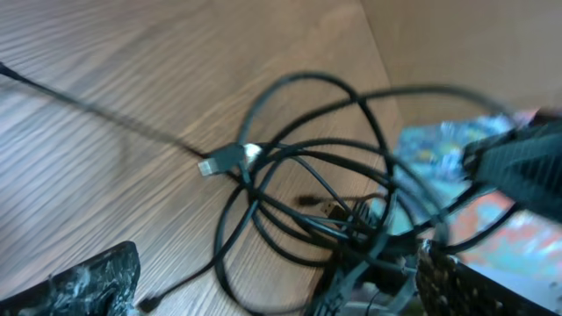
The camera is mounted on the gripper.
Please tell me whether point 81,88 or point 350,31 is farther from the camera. point 350,31
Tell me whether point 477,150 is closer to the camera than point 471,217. yes
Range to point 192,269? 13.7 in
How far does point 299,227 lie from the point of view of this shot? 19.7 in
